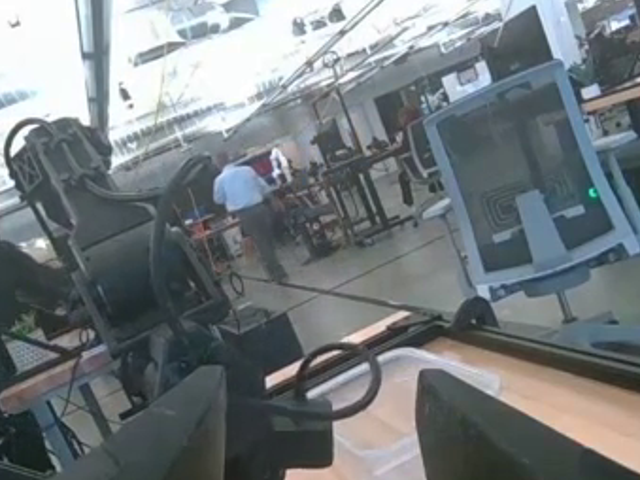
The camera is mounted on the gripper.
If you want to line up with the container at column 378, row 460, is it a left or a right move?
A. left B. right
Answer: B
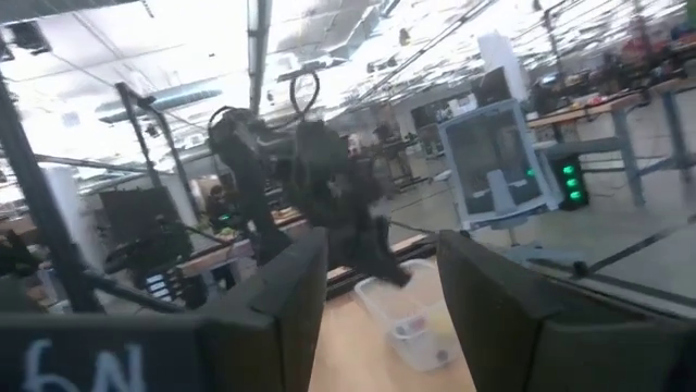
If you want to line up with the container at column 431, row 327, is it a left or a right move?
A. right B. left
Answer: A
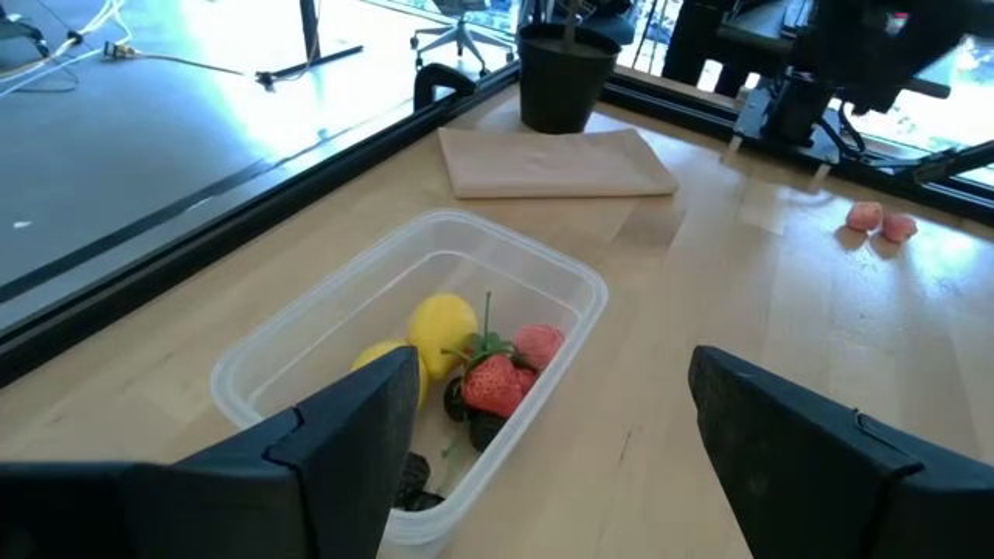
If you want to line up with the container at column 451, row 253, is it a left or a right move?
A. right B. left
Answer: B
